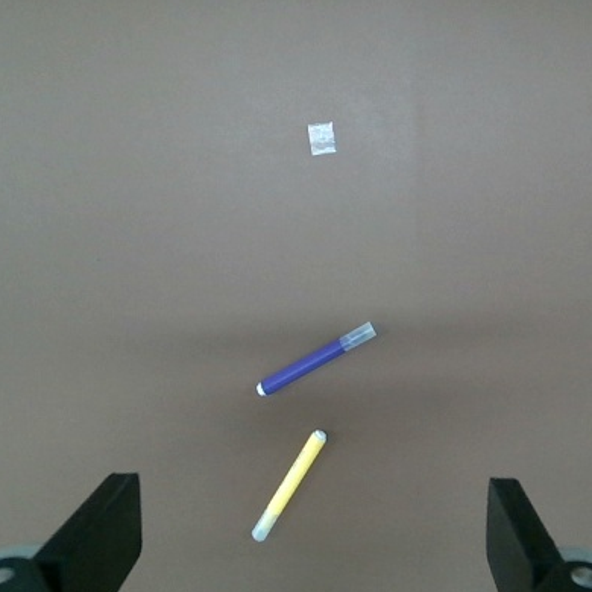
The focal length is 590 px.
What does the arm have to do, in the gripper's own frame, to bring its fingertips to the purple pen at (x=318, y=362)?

2.7 cm left; 7.0 cm down; 42.4 cm forward

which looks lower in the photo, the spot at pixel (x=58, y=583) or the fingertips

The spot at pixel (x=58, y=583)

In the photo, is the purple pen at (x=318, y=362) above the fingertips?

Yes

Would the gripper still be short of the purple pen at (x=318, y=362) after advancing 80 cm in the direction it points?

No

